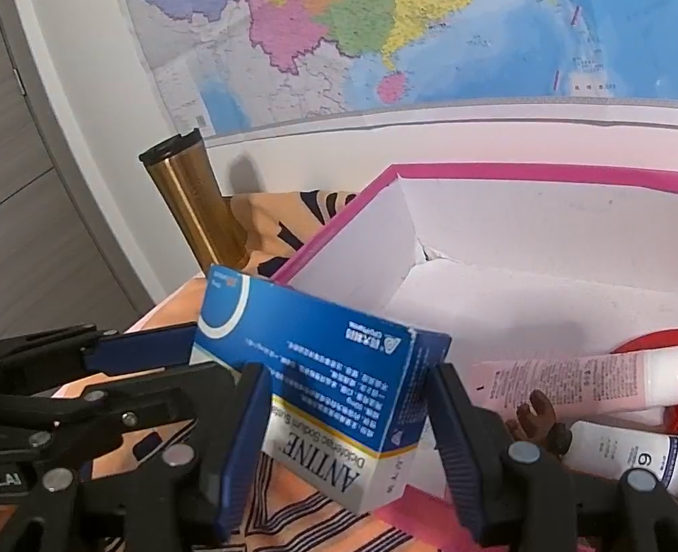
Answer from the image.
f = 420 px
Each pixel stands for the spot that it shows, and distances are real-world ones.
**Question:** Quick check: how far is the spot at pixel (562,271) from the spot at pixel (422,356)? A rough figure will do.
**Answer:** 26 centimeters

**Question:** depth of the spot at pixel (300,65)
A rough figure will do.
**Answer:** 42 centimeters

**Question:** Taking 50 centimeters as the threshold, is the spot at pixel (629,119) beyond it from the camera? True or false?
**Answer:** False

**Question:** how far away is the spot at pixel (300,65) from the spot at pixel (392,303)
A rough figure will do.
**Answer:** 28 centimeters

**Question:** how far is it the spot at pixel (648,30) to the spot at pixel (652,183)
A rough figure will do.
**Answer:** 11 centimeters

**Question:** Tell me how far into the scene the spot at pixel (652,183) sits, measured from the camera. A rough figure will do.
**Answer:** 21 centimeters

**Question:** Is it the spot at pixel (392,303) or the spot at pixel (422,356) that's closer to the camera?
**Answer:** The spot at pixel (422,356)

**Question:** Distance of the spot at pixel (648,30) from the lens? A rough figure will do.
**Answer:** 19 centimeters

